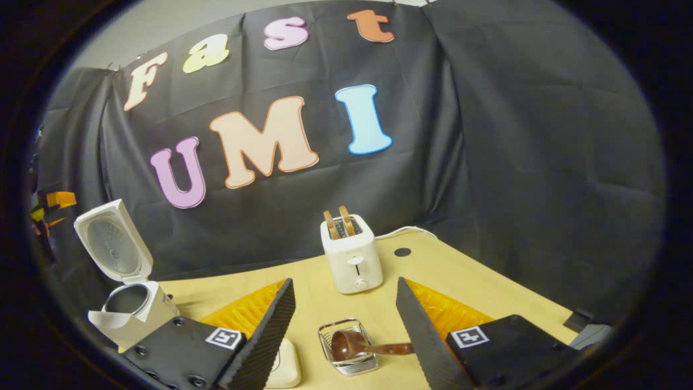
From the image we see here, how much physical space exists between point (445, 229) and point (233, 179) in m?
0.93

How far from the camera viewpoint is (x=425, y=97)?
792mm

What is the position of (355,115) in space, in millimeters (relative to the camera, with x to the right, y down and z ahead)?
(36, -358, 789)

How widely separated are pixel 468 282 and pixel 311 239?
0.61m

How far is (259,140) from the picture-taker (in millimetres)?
729

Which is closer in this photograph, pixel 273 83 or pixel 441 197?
pixel 273 83

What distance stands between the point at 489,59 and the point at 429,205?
2.764 ft

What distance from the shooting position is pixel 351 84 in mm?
781

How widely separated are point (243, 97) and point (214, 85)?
161 mm

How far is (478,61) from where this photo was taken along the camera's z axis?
65.3cm

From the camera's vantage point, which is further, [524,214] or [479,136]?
[479,136]

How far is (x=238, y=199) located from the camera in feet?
2.49

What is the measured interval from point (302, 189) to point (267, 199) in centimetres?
14.5

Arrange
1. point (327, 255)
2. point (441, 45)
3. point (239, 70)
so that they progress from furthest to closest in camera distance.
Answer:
point (441, 45)
point (239, 70)
point (327, 255)

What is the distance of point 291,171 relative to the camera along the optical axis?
77.9cm

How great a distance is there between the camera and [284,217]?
806 millimetres

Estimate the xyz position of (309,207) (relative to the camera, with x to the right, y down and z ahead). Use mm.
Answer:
(-142, 53, 816)

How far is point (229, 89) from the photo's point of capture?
2.162 ft

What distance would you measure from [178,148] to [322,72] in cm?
70.4

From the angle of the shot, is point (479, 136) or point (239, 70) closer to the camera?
point (239, 70)

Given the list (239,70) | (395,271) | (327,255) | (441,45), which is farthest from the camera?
(441,45)

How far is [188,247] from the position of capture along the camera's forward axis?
2.425 ft

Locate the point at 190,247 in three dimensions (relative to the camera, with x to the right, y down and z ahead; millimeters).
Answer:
(-701, 262, 742)
